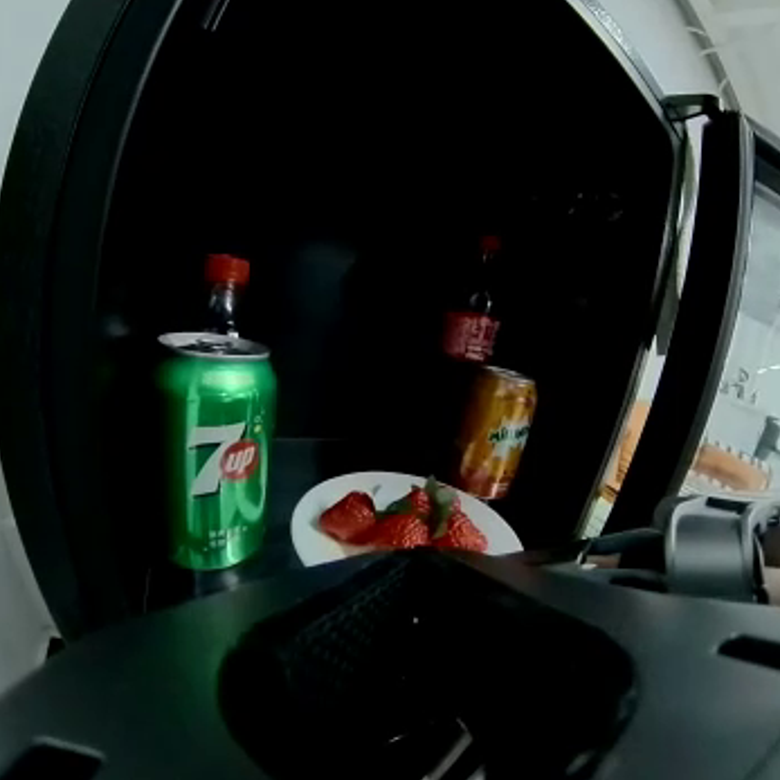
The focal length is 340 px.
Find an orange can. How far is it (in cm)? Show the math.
Position in the image: (504, 396)
Edge pixels: (463, 425), (524, 441)
Size in pixels = sqrt((524 - 463)**2 + (441 - 425)**2) = 63 px
Actual size ~ 5.4 cm
Distance = focal length * actual size / size in pixels = 340 * 5.4 / 63 = 29.1 cm
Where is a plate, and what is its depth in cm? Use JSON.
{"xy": [313, 549], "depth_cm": 17.2}
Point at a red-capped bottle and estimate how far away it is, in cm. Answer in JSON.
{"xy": [468, 329], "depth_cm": 31.3}
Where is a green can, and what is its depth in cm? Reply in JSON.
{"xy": [214, 381], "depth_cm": 12.8}
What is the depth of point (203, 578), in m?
0.14
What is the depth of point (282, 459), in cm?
29.3
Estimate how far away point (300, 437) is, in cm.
34.7
